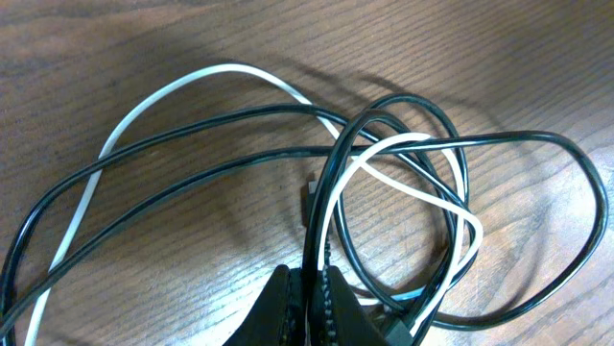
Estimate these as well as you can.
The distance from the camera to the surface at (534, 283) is 18.9 centimeters.
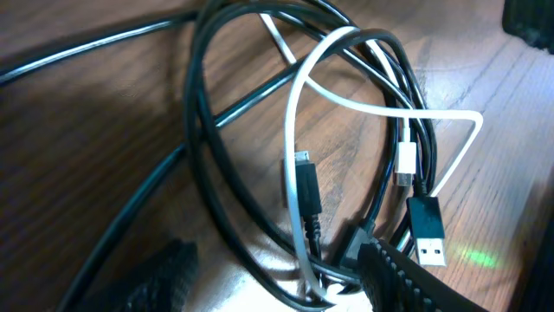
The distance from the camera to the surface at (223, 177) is 10.8 centimeters.
